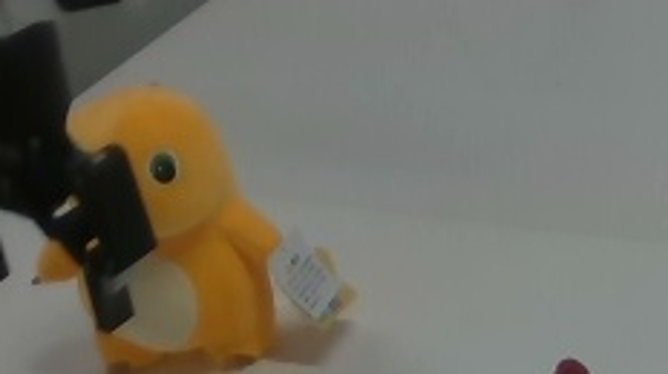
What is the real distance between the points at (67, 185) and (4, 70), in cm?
7.7
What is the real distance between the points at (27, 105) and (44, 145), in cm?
2.4
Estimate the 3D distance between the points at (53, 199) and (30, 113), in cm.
5.2
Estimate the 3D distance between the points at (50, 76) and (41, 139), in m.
0.031
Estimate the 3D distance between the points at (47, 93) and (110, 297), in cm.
11.1
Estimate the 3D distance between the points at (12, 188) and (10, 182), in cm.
0.3
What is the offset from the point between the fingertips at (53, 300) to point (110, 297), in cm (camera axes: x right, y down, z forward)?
4.1, -0.1, -4.3
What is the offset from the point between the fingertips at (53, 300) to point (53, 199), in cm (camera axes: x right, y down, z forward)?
1.7, -5.0, -6.1
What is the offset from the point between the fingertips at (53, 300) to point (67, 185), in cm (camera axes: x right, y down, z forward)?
2.2, -5.8, -5.4
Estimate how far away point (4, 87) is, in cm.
83.0
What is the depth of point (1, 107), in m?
0.834
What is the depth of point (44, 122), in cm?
85.1
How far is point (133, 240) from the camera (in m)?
0.876
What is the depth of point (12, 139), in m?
0.844
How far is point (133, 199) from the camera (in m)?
0.869
